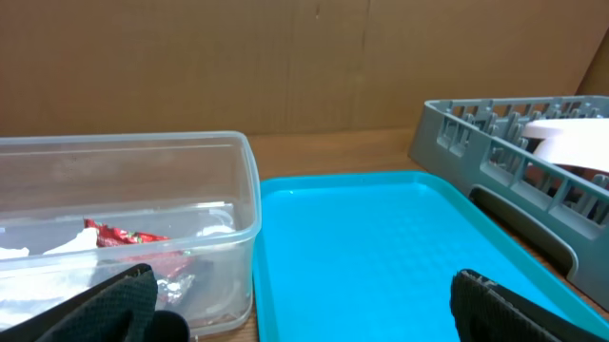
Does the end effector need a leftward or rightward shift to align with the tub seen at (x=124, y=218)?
left
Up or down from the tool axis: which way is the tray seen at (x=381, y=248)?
down
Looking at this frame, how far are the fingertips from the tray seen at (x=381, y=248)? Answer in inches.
roughly 10.9 inches
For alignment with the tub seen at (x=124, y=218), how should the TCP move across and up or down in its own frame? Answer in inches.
left: 8.5 inches; down: 5.5 inches
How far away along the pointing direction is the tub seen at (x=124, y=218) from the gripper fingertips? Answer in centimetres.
roughly 23.4 centimetres
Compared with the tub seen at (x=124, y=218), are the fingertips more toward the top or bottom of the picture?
bottom
